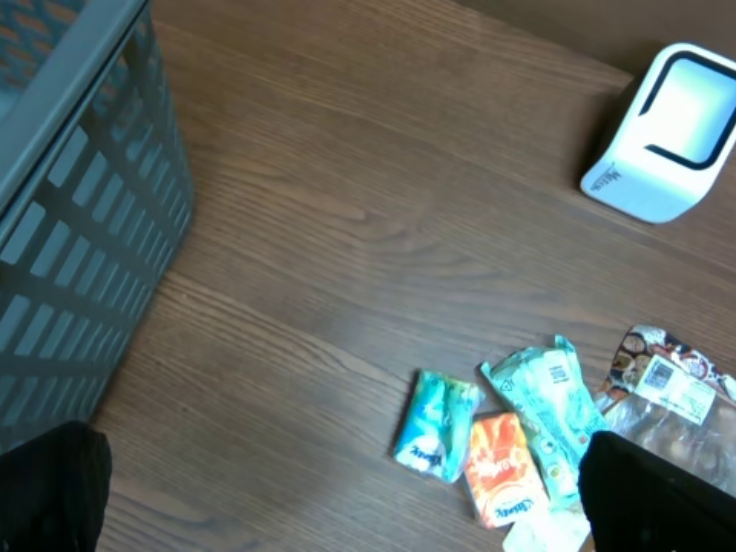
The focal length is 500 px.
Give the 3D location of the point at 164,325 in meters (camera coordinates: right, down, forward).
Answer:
(-0.173, 0.042, 0.414)

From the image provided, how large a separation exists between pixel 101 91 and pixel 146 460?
29.9cm

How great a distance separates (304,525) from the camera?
0.388 metres

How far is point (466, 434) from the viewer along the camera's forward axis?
390 mm

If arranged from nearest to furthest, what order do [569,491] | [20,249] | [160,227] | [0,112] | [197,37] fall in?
1. [20,249]
2. [160,227]
3. [569,491]
4. [0,112]
5. [197,37]

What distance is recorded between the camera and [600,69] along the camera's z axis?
1.708 ft

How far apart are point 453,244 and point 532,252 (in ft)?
0.243

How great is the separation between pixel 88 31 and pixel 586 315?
0.427 m

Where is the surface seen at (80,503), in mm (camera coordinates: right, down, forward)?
(-52, 42, 87)

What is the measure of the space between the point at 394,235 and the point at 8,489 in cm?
40.0

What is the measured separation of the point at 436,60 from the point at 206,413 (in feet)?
1.310

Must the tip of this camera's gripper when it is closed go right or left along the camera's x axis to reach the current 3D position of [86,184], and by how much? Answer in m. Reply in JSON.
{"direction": "left", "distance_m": 0.126}

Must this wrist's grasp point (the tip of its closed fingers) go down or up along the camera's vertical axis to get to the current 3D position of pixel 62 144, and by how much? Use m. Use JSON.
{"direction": "up", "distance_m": 0.080}

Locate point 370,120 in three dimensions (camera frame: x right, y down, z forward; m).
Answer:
(0.002, -0.150, 0.481)

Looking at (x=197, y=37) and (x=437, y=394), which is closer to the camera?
(x=437, y=394)

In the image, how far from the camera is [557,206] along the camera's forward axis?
1.568 ft

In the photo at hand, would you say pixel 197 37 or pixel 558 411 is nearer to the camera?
pixel 558 411

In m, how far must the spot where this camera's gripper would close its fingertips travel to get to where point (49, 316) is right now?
0.208

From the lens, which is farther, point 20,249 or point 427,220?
point 427,220

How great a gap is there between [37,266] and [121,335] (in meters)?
0.162

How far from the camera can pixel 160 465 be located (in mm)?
388

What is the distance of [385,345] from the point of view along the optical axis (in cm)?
42.9

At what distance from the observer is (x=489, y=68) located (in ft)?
1.668

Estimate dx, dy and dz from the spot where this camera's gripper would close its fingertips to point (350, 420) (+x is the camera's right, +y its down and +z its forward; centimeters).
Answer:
(-0.9, 8.6, 31.6)

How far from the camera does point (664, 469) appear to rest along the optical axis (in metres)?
0.079

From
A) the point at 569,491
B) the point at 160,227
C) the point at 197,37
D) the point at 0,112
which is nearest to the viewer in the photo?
the point at 160,227

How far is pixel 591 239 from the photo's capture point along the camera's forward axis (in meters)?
0.473
